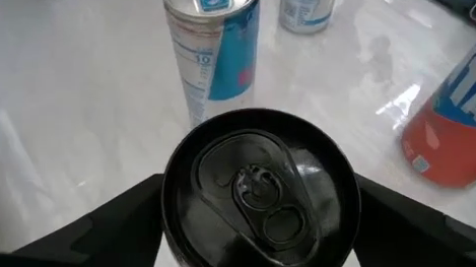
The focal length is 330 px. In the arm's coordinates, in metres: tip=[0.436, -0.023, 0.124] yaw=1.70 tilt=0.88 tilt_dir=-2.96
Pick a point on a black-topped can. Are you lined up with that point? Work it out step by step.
Black-topped can: pixel (258, 198)
Where the gripper would land, going straight down: (250, 187)
Gap right in the image ≈ 0.002 m
Gap up in the image ≈ -0.009 m
Image right, in the arm's axes = (cos(yaw), sin(yaw)) = (cos(1.70), sin(1.70)) = (-0.129, 0.992)
Image up, in the arm's axes = (-sin(yaw), cos(yaw)) = (-0.992, -0.129)
Move = gap right × image right + gap up × image up = 0.002 × (-0.129, 0.992) + (-0.009) × (-0.992, -0.129) = (0.009, 0.003) m
Target = tip + move = (0.436, -0.023) + (0.009, 0.003) = (0.445, -0.020) m
Distance to move = √(0.009² + 0.003²) = 0.009 m
Lined up (within 0.02 m)? 0.009 < 0.02, so yes
